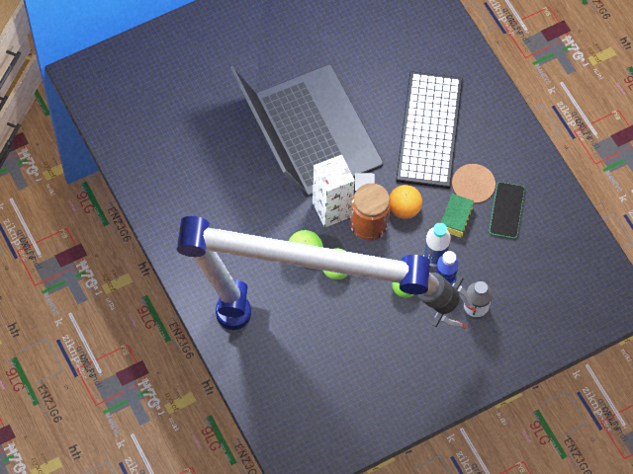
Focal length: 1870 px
1. Depth of the coaster near [474, 183] from the viewer? (in m) Leave out the unit.
4.48
2. What is the distance between the camera and the bottle near [448, 267]? (in m) Leave out the unit.
4.29
3. What's the depth of the sponge near [457, 214] in this frame? (in m) Leave out the unit.
4.41
4. What's the distance to the phone near [506, 210] from the camera position? (in m) Leave out the unit.
4.45
5. Is it more than 10 meters from the camera to the spot at [420, 116]?
No
6. Would you say the spot at [336, 137] lies more than 6 meters from where the camera is?
No
